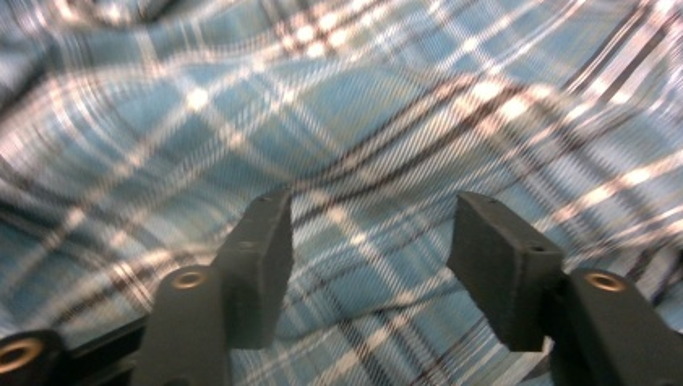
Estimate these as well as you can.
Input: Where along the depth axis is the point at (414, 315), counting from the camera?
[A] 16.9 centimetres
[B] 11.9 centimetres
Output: B
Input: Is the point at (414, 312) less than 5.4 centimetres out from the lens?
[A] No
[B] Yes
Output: A
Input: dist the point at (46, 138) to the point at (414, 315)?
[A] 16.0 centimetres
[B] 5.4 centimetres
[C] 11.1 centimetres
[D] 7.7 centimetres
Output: A
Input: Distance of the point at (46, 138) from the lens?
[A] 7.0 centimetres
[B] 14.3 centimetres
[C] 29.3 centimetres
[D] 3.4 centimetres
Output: B
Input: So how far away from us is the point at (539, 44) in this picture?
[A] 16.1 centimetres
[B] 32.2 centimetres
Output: A
